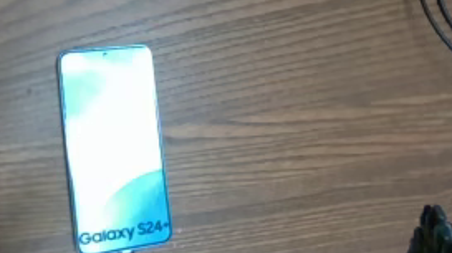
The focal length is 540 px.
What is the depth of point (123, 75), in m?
0.434
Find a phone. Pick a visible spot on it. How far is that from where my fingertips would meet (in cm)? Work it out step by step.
Where the fingertips would meet: at (155, 244), depth ≈ 9.5 cm
Phone: at (113, 133), depth ≈ 42.4 cm
Ahead = object depth - fingertip depth = 42.4 - 9.5 = 32.9 cm
Right of the fingertips ≈ -3.6 cm
Down from the fingertips ≈ 2.9 cm
Distance = √(ahead² + right² + down²) = √(32.9² + (-3.6)² + 2.9²) = 33.2 cm
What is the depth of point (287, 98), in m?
0.478
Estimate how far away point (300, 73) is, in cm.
48.5
